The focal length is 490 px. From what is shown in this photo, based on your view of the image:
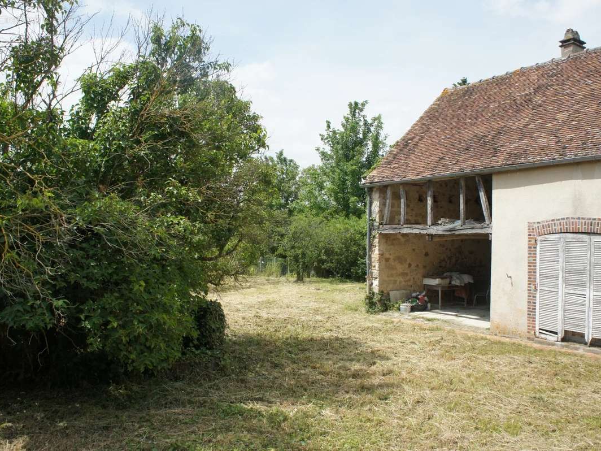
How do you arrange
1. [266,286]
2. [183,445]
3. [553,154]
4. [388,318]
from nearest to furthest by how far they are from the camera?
[183,445] → [553,154] → [388,318] → [266,286]

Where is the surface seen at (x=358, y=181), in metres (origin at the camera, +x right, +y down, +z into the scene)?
(3.39, -2.59, 28.72)

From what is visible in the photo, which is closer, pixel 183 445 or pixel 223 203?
pixel 183 445

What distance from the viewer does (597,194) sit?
8636mm

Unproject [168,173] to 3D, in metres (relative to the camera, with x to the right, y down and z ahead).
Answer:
(-1.77, -0.69, 6.67)

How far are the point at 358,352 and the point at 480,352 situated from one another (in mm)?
2132

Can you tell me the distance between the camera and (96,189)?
5787 mm

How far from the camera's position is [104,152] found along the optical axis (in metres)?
6.06

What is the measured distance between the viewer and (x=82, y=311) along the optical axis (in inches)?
215

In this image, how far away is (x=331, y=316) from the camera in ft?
41.1

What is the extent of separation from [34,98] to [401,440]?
541 cm

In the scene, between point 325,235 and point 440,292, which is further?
point 325,235

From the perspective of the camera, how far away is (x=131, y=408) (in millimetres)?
5826

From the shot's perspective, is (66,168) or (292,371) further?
(292,371)

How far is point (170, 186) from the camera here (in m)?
6.27

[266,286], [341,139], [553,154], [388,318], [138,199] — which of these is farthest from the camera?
[341,139]

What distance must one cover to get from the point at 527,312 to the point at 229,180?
6.42 meters

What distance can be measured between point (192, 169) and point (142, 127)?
0.87 meters

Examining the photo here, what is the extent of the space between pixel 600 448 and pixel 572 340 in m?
4.99

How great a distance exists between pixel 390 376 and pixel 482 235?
6.80 metres

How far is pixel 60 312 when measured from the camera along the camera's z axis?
536 cm

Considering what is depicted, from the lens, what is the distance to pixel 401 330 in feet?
34.9

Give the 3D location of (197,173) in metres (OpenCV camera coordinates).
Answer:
(-1.44, -0.72, 6.93)
